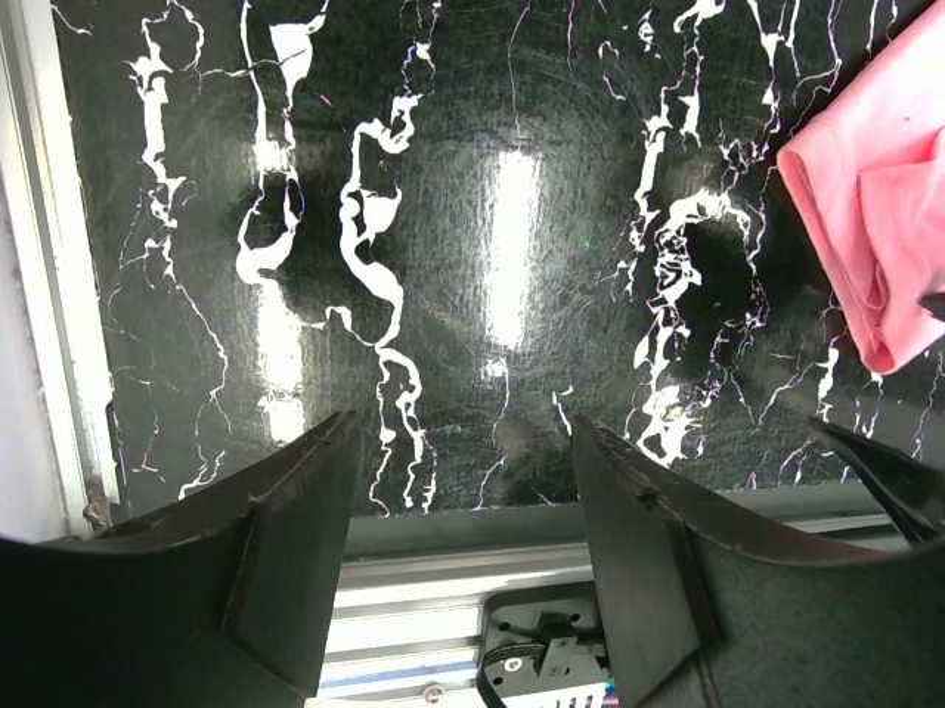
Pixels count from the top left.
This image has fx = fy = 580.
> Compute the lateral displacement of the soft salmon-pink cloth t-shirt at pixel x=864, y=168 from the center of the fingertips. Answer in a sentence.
The horizontal offset in the image from the tool tip to the soft salmon-pink cloth t-shirt is 17.4 centimetres to the right.
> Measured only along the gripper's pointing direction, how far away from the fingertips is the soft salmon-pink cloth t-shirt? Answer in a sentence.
Projected onto the approach axis, the distance from the fingertips to the soft salmon-pink cloth t-shirt comes to 14.7 centimetres.
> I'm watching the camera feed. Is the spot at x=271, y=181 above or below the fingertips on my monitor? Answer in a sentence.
The spot at x=271, y=181 appears above the fingertips in the image.
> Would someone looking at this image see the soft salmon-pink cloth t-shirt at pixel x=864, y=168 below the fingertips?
No.
